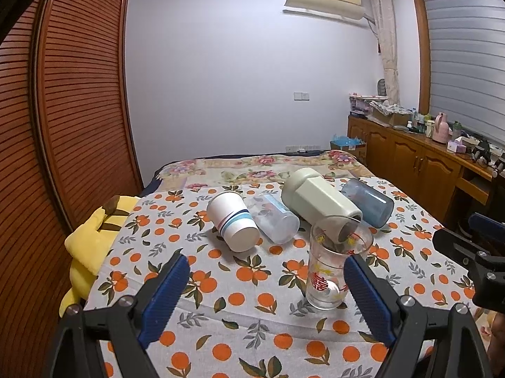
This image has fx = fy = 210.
How broad is the white paper cup in inches? Leave out the unit. 2.2
Please, the length of the white paper cup in inches? Leave out the unit. 4.1
Which is nearest the camera out of the white paper cup and the yellow plush toy? white paper cup
The orange-patterned cloth — depth in inches? Leave out the unit. 7.6
quick check: the blue tumbler or the wooden sideboard closer to cam? blue tumbler
